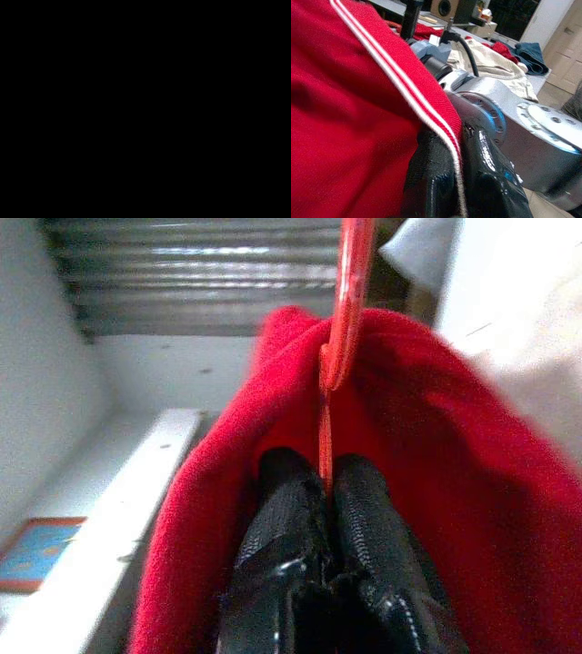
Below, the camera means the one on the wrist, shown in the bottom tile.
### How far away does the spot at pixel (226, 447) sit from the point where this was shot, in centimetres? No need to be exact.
8

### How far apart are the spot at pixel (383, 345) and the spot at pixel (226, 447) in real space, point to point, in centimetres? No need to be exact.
6

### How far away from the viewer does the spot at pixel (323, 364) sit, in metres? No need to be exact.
0.10

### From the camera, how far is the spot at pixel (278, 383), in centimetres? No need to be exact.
9

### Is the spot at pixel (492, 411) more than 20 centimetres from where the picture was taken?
No.

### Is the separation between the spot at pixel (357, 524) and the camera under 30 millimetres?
No.

